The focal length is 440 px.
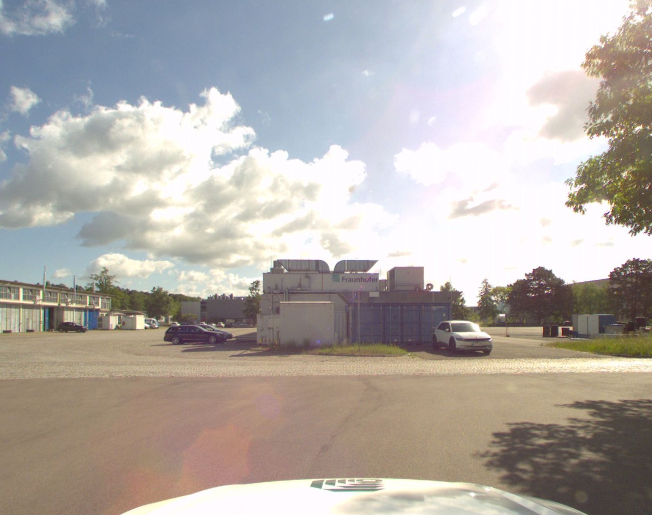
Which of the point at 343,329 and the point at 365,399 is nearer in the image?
the point at 365,399

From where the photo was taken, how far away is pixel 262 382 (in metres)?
10.9

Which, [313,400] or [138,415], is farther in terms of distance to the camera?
[313,400]

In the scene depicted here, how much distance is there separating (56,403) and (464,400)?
7796 mm

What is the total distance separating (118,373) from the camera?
1350cm

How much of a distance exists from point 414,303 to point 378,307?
2.19 m

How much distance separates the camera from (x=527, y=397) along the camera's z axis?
8460 mm

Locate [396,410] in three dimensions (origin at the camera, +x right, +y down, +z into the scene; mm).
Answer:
(1177, 2494, 6958)

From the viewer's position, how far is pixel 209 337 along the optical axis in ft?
110

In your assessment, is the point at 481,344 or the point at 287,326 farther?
the point at 287,326

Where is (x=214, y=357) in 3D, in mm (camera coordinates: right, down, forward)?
(-5456, 4905, 21297)

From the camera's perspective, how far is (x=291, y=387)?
10.00 m

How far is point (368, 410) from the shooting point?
7.10 m

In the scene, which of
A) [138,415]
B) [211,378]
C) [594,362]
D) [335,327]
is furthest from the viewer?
[335,327]

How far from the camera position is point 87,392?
9.65 meters

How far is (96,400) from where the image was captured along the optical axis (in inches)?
335

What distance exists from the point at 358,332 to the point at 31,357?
1651 centimetres

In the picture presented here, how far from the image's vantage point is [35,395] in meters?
9.43

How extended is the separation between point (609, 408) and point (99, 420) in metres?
8.57

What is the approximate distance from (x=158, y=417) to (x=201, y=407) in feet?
3.06

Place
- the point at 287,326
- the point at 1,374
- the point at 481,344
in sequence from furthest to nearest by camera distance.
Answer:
1. the point at 287,326
2. the point at 481,344
3. the point at 1,374

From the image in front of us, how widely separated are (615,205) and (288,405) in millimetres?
8389

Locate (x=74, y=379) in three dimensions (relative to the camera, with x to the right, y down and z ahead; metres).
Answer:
(-6.94, 3.35, 12.07)
